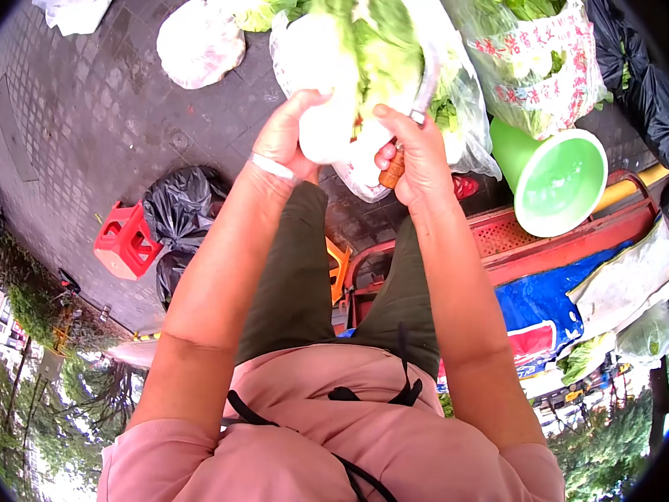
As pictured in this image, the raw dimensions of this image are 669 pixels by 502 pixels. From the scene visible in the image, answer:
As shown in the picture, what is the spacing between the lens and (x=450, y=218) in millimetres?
244

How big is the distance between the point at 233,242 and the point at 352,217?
31.68 inches

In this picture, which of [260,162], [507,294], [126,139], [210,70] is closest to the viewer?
[260,162]

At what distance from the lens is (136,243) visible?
1.122 metres

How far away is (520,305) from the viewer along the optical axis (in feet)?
1.910

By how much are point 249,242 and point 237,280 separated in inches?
1.49

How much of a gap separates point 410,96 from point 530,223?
1.779 feet

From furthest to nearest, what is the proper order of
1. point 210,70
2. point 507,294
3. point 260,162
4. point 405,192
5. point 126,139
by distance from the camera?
point 126,139 → point 507,294 → point 210,70 → point 405,192 → point 260,162

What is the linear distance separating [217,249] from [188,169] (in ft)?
2.601

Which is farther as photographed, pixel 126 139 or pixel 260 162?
pixel 126 139

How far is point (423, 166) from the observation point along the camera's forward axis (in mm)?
233

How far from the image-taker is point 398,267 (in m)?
0.553

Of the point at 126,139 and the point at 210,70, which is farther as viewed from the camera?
the point at 126,139

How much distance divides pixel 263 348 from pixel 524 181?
640 mm

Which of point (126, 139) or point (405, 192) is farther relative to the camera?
point (126, 139)

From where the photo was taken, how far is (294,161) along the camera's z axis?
25.9cm

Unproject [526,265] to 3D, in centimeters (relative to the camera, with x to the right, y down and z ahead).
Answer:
(60.5, 4.3, 64.2)

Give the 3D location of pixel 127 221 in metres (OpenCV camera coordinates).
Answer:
(-0.938, -0.138, 0.888)

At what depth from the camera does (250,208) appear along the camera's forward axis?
24.1 cm

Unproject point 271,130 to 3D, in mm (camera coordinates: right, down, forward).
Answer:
(-59, -116, 222)

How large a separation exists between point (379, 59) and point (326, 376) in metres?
0.368

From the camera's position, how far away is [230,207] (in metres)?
0.239

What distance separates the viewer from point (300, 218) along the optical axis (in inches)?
19.97
